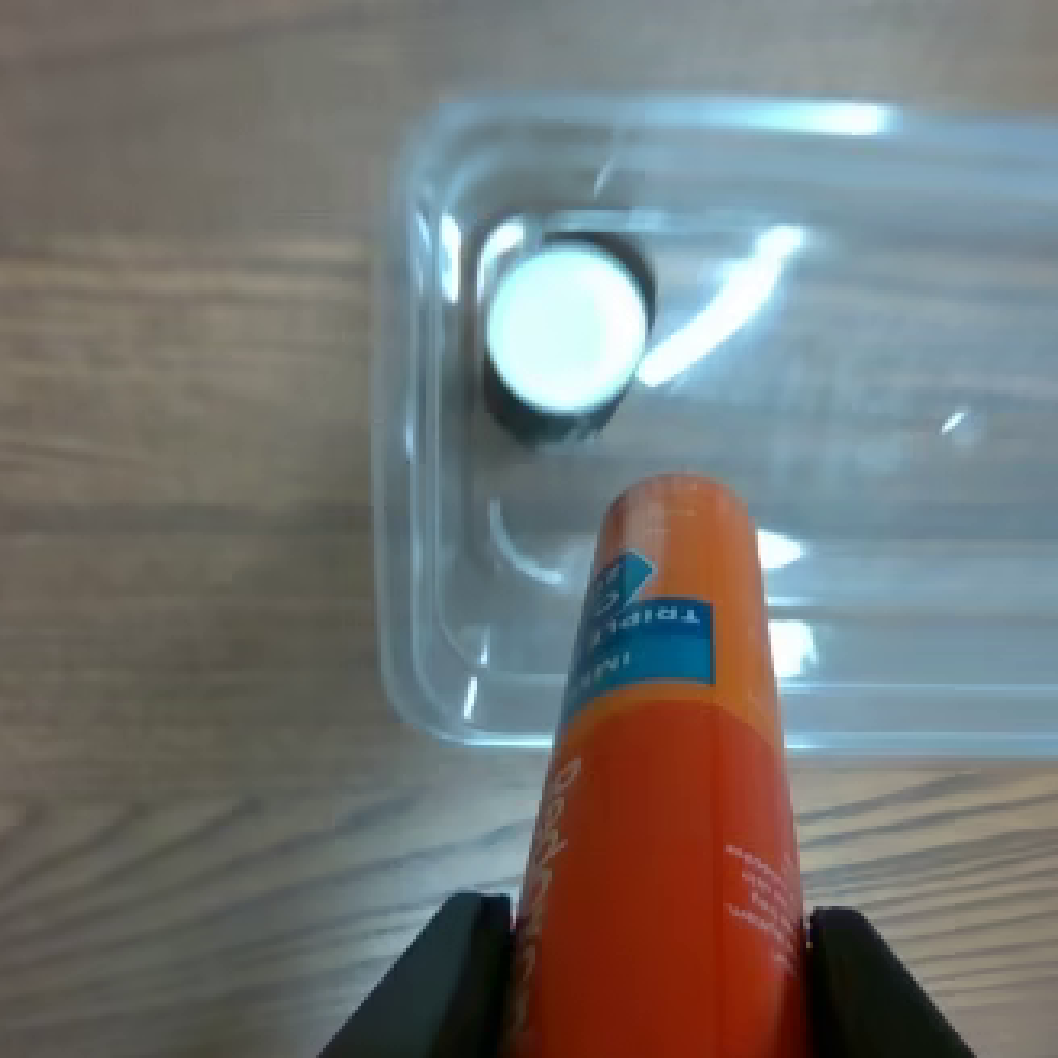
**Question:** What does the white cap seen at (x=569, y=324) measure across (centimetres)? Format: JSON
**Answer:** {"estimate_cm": 3.0}

